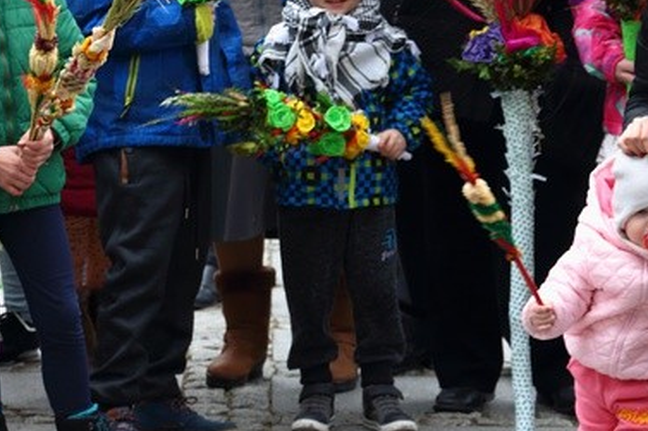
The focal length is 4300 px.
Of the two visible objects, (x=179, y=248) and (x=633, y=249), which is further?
(x=179, y=248)

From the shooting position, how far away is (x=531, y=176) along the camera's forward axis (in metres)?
13.6

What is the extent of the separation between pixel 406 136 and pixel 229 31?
0.66 m

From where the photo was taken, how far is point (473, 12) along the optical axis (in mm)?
13629

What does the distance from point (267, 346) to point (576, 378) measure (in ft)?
14.8

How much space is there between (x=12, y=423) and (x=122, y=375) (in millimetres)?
786

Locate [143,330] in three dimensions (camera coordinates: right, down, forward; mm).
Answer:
(-559, 357, 13314)

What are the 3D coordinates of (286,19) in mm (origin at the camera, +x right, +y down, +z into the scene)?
(-120, -622, 13641)

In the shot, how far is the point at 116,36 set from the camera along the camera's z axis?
13.2 m

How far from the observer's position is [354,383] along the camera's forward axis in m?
15.0

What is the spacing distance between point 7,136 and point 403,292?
3.84m

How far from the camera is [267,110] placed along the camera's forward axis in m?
13.3

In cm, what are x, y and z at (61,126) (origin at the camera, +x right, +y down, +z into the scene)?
(-73, -25, 1197)

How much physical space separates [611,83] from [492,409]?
161 centimetres

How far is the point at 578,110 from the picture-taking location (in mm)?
13884

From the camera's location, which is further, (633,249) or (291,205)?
(291,205)

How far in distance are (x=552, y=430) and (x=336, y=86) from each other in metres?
1.41

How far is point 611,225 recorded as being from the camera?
11.3 meters

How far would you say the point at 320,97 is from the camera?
1344 cm

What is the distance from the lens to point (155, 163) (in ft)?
43.4

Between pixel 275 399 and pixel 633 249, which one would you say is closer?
pixel 633 249
